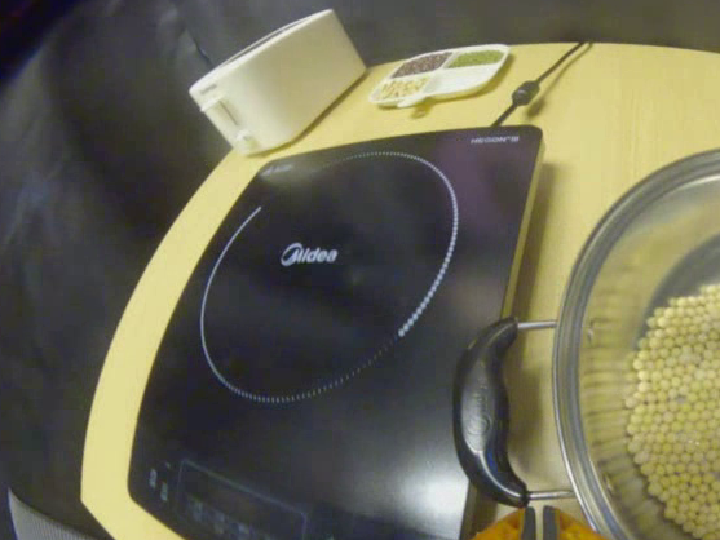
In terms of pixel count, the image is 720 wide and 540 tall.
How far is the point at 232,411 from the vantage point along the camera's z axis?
22.6 centimetres

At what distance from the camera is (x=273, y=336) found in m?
0.24

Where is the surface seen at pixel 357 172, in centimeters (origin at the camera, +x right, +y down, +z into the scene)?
(-0.7, -8.0, 29.9)

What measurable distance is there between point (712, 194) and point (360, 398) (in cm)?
21.4

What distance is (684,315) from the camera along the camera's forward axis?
6.58 inches

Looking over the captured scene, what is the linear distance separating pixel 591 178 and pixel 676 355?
17.5 cm

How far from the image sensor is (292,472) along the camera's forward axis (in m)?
0.18

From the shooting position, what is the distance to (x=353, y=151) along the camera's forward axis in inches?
12.65

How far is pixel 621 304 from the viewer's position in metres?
0.16

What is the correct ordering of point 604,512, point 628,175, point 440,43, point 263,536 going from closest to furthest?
point 604,512
point 263,536
point 628,175
point 440,43

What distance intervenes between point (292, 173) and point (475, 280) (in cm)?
21.2

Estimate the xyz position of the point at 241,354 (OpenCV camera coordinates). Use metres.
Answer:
(-0.076, 0.053, 0.246)

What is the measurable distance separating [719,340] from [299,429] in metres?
0.23

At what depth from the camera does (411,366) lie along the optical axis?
18.5 centimetres

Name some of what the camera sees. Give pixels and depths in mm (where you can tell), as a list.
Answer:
- cable (533,85)
- black induction cooktop (332,311): 228 mm
- white toaster (274,84): 455 mm

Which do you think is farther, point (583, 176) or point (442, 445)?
point (583, 176)

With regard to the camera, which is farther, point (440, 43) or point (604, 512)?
point (440, 43)

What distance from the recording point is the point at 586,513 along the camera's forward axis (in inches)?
3.91
